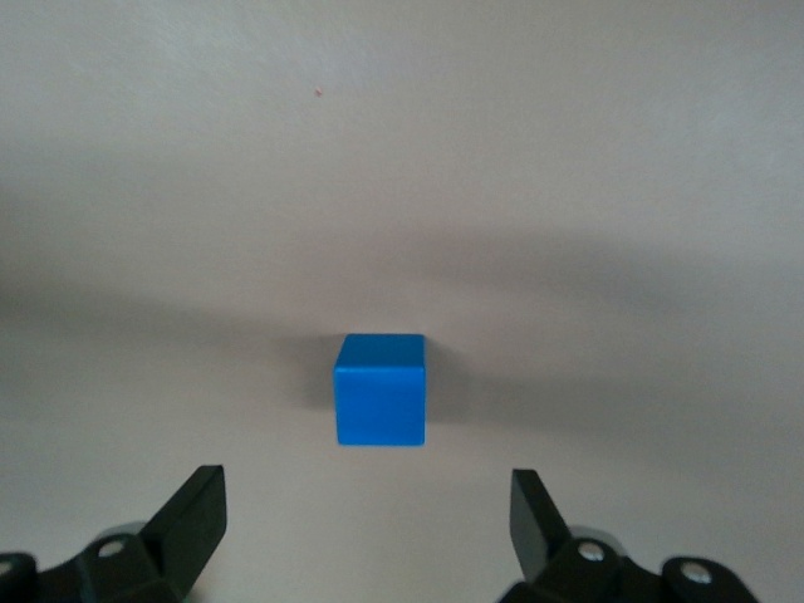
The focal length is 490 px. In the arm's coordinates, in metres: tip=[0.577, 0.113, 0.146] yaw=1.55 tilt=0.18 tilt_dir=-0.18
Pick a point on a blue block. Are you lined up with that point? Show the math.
Blue block: pixel (378, 373)
Spot straight below the gripper: (389, 351)
Offset right in the picture ≈ -0.006 m
Offset up in the picture ≈ -0.006 m
Picture right, in the arm's axes = (cos(yaw), sin(yaw)) = (cos(1.55), sin(1.55)) = (0.021, 1.000)
Picture up, in the arm's axes = (-sin(yaw), cos(yaw)) = (-1.000, 0.021)
Move = offset right × picture right + offset up × picture up = -0.006 × (0.021, 1.000) + (-0.006) × (-1.000, 0.021) = (0.006, -0.006) m
Goal = tip + move = (0.577, 0.113) + (0.006, -0.006) = (0.583, 0.107) m
Length of the move = √(0.006² + (-0.006)²) = 0.008 m
Lined up (within 0.02 m)? 0.008 < 0.02, so yes
